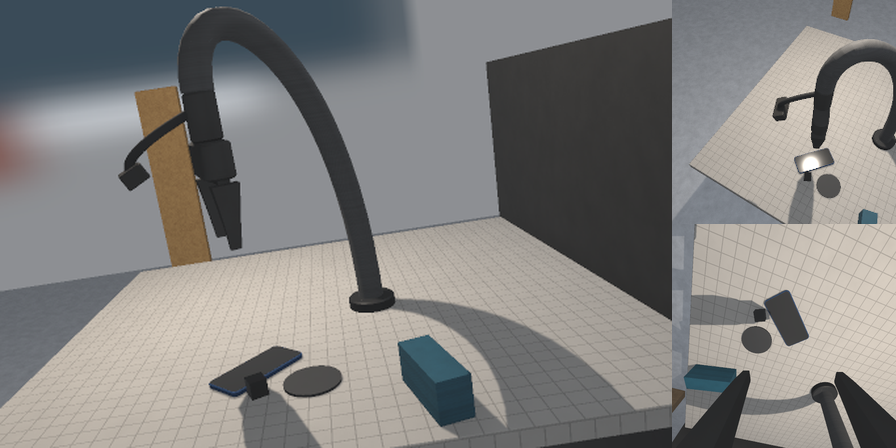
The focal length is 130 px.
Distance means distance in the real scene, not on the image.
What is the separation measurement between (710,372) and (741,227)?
0.38m

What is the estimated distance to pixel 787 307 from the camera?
1.042 ft

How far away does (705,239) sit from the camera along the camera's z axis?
0.853 feet

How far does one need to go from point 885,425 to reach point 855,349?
0.34 metres

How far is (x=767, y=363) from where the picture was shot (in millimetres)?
405

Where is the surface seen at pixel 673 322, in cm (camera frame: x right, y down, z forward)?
(-115.7, -14.0, 128.2)

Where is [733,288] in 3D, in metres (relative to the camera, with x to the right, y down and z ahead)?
(-0.125, -0.116, 0.304)

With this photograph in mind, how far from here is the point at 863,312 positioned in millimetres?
335

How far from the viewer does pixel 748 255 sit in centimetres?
27.5

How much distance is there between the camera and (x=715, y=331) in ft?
1.16

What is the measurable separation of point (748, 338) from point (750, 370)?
0.400 feet

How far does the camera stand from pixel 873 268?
0.29 meters

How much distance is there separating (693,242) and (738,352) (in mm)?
1162

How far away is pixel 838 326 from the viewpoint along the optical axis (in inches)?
13.82

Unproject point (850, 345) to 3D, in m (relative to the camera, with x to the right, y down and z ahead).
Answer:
(0.196, 0.030, 0.380)

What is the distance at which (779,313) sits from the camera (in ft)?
1.06

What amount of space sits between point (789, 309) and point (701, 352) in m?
0.30
